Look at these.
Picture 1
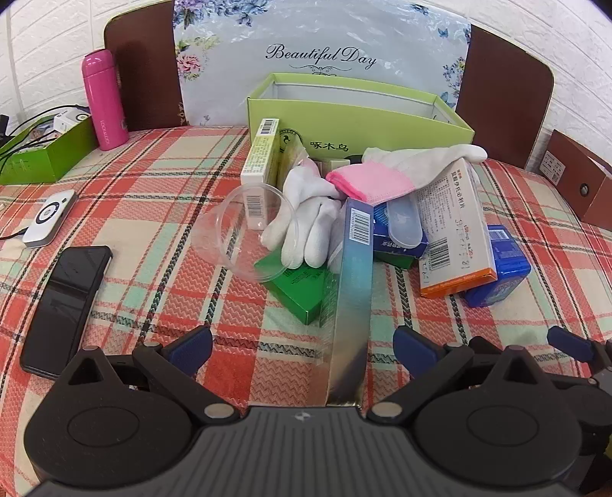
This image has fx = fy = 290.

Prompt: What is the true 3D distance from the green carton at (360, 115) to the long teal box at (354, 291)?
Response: Approximately 22.4 centimetres

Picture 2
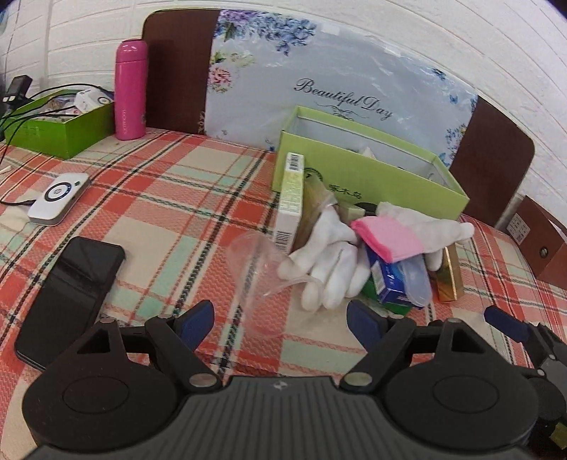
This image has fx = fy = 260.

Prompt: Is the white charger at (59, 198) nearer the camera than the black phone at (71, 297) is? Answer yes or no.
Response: No

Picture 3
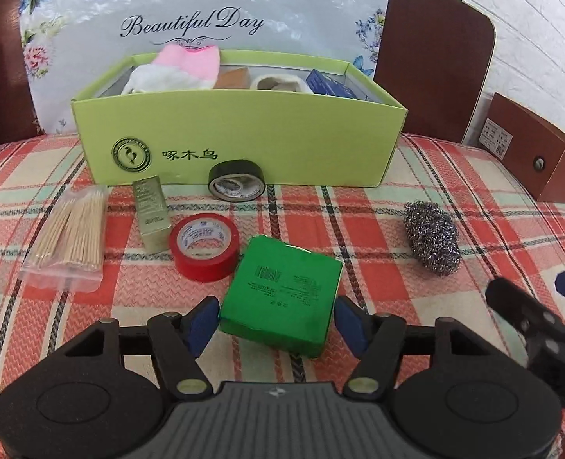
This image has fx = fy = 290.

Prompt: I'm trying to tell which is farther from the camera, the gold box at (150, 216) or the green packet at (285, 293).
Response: The gold box

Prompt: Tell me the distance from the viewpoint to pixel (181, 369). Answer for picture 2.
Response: Approximately 6.3 centimetres

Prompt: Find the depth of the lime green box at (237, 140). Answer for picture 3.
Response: Approximately 22.2 centimetres

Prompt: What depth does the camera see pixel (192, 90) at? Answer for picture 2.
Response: Approximately 42.0 centimetres

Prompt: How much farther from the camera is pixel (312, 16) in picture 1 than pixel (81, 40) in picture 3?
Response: 7.6 centimetres

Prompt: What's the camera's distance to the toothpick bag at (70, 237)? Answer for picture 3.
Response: Approximately 17.8 centimetres

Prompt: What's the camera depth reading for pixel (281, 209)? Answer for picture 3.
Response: Approximately 24.0 centimetres

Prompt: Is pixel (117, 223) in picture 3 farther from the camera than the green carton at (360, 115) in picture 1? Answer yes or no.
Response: No

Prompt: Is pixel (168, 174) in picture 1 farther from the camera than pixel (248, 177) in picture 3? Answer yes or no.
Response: Yes

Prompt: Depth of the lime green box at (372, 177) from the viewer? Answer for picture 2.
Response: Approximately 31.6 centimetres

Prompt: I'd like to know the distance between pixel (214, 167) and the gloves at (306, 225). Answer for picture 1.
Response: Approximately 18.8 centimetres

